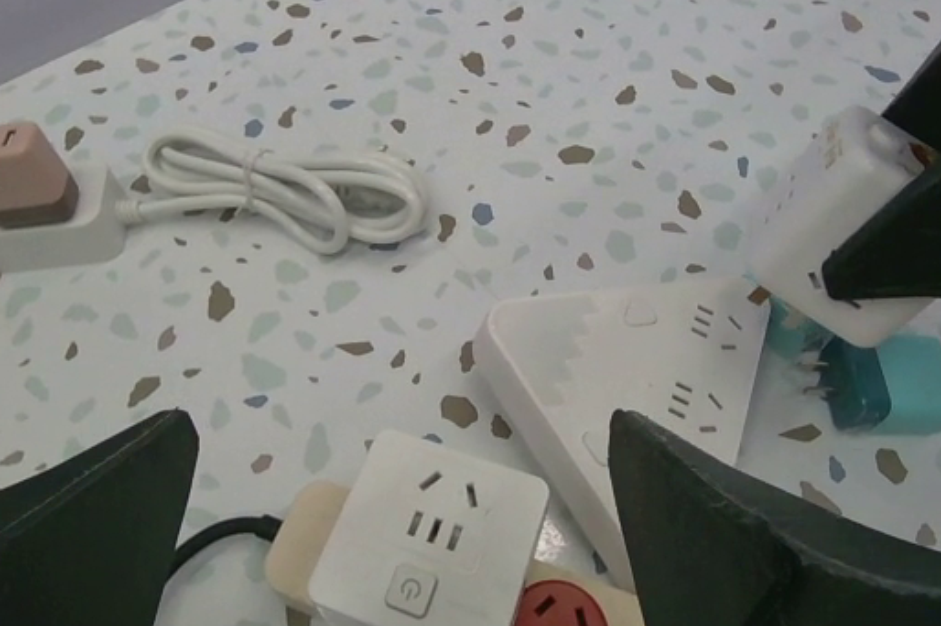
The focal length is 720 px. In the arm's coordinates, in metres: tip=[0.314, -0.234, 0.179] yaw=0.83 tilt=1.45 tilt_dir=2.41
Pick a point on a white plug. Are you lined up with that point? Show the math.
White plug: pixel (420, 572)
Spot straight below the gripper: (425, 539)
Gap right in the picture ≈ -0.001 m
Gap up in the picture ≈ -0.011 m
Picture right, in the arm's axes = (cos(yaw), sin(yaw)) = (cos(0.83), sin(0.83)) = (0.675, 0.738)
Picture up, in the arm's axes = (-sin(yaw), cos(yaw)) = (-0.738, 0.675)
Move = gap right × picture right + gap up × picture up = -0.001 × (0.675, 0.738) + (-0.011) × (-0.738, 0.675) = (0.007, -0.008) m
New position = tip + move = (0.314, -0.234) + (0.007, -0.008) = (0.321, -0.242) m
Length of the move = √(0.007² + (-0.008)²) = 0.011 m
Lined up (within 0.02 m)? 0.011 < 0.02, so yes
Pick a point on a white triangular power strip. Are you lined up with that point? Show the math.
White triangular power strip: pixel (669, 352)
Spot straight below the gripper: (425, 539)
Gap right in the picture ≈ 0.100 m
Gap up in the picture ≈ 0.093 m
Picture right, in the arm's axes = (cos(yaw), sin(yaw)) = (cos(0.83), sin(0.83)) = (0.675, 0.738)
Picture up, in the arm's axes = (-sin(yaw), cos(yaw)) = (-0.738, 0.675)
Move = gap right × picture right + gap up × picture up = 0.100 × (0.675, 0.738) + 0.093 × (-0.738, 0.675) = (-0.001, 0.137) m
New position = tip + move = (0.314, -0.234) + (-0.001, 0.137) = (0.313, -0.097) m
Length of the move = √((-0.001)² + 0.137²) = 0.137 m
Lined up (within 0.02 m)? 0.137 ≥ 0.02, so no
